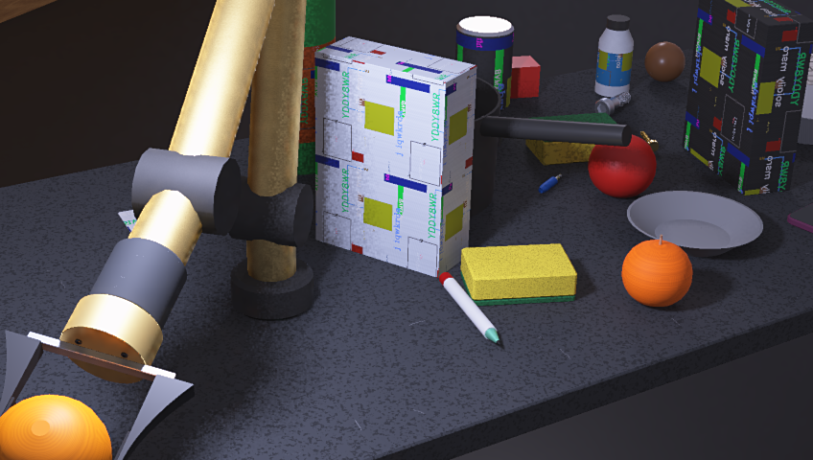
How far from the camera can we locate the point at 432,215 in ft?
4.54

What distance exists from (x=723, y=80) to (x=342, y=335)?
0.60 m

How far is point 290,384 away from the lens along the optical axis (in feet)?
4.03

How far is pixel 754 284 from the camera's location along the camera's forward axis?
1.42 metres

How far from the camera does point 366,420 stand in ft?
3.87

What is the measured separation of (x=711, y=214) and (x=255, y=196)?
1.753 ft

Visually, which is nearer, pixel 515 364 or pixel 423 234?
pixel 515 364

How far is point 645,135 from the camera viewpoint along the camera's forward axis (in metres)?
1.74

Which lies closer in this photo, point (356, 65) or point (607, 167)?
point (356, 65)

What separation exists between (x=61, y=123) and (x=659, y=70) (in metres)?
2.41

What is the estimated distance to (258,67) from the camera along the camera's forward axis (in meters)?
1.26

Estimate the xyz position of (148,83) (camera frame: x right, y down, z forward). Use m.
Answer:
(-0.778, -0.440, 4.237)

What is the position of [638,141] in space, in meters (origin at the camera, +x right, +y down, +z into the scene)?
(0.258, -0.099, 1.569)

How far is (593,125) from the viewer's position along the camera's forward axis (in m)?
1.42

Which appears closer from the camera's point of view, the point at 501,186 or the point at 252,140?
the point at 252,140

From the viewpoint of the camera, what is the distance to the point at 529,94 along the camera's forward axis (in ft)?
6.17

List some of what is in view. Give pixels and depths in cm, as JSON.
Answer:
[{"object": "ball", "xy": [664, 61], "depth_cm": 191.2}, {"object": "plate", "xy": [695, 221], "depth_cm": 153.4}]

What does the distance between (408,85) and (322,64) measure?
0.10 m
